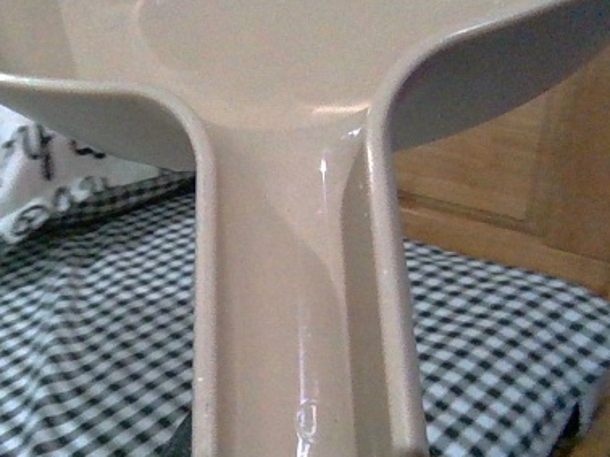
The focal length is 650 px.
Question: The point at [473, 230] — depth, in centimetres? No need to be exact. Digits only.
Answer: 75

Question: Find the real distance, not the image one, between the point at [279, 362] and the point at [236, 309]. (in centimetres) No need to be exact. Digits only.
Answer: 1

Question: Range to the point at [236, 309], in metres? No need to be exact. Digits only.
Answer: 0.09

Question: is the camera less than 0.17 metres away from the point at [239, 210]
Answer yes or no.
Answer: yes

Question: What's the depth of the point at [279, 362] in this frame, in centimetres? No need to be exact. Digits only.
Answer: 10

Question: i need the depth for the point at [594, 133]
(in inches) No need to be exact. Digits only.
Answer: 26

